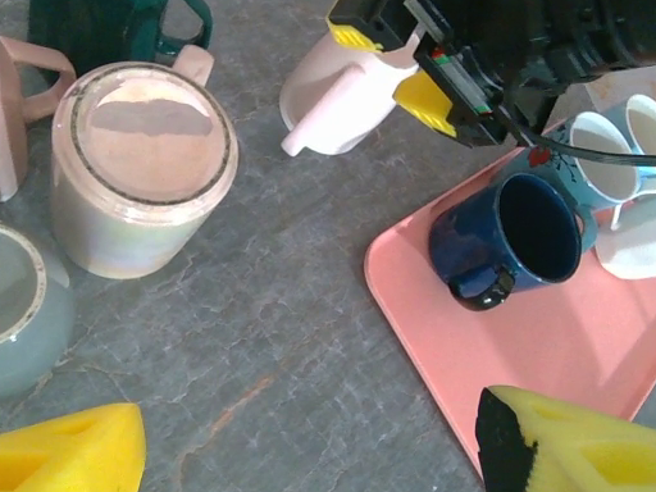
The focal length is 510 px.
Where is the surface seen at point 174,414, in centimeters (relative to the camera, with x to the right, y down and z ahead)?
(-9.4, 10.3, 30.6)

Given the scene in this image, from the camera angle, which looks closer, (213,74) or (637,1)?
(637,1)

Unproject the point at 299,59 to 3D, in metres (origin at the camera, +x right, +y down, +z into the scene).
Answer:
(-0.025, -0.163, 0.434)

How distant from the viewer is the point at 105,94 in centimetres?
22.0

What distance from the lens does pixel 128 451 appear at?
0.083 meters

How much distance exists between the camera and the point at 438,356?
41.2 centimetres

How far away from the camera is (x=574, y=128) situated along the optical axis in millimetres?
421

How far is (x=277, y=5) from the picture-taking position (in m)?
0.441

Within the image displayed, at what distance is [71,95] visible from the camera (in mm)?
215

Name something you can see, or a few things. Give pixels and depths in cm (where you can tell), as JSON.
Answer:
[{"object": "cream mug", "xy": [144, 169], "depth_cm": 22.0}, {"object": "grey table", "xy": [285, 356], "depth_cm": 35.2}, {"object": "pink tray", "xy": [565, 356], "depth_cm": 48.3}, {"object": "blue mug", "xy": [514, 241]}]

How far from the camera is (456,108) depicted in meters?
0.242

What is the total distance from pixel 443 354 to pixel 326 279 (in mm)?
117

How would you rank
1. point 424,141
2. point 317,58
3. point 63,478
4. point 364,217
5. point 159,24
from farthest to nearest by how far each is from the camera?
point 424,141 > point 364,217 > point 317,58 > point 159,24 > point 63,478

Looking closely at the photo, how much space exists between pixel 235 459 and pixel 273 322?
9.1 cm

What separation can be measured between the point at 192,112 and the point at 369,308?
0.217 meters

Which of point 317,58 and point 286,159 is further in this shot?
point 286,159

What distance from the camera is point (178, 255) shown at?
33.5 cm
